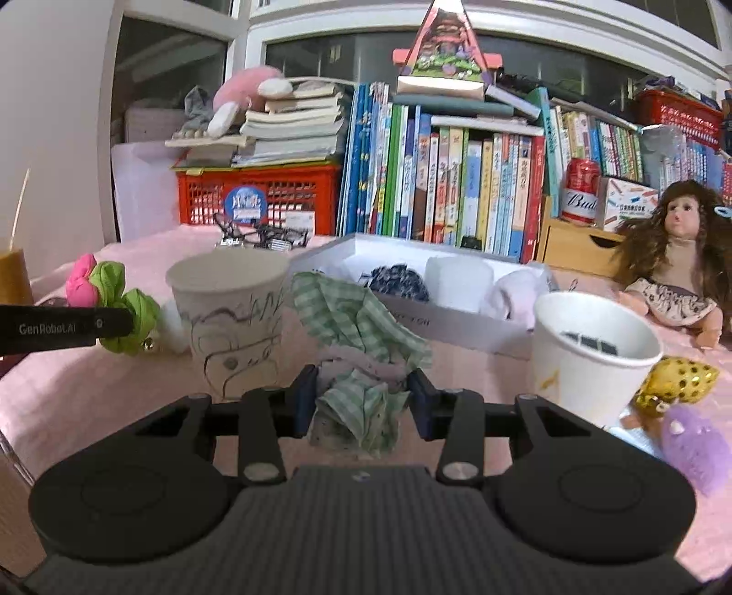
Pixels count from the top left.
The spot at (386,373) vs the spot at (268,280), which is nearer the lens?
The spot at (386,373) is closer.
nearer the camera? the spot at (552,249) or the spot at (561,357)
That's the spot at (561,357).
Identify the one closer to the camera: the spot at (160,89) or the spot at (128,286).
The spot at (128,286) is closer.
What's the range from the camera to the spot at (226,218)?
Close to 660 mm.
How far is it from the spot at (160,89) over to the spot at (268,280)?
approx 706 mm
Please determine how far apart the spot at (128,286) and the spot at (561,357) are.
The distance is about 465 mm.
